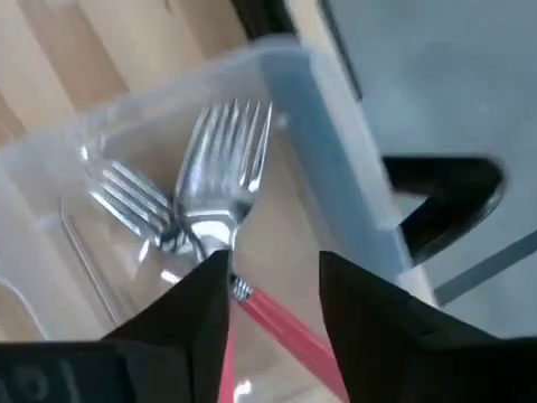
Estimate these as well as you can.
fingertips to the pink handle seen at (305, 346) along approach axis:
4.6 cm
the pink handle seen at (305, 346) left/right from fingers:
right by 2.0 cm
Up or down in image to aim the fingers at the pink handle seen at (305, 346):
down
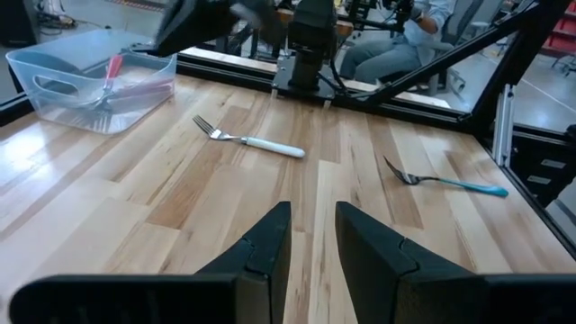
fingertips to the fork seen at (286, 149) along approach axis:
30.5 cm
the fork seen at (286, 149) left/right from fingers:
left by 1.6 cm
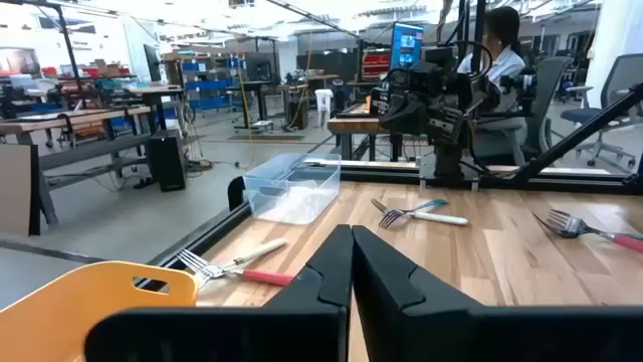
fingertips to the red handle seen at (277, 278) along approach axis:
25.0 cm
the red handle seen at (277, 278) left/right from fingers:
left by 6.9 cm
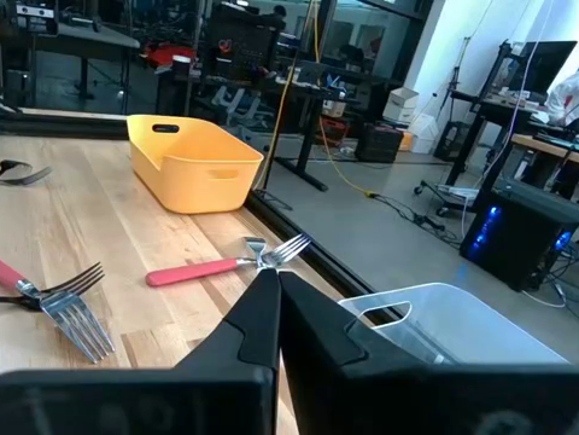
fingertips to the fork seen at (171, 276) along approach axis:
23.7 cm
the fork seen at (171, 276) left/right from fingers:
left by 8.1 cm
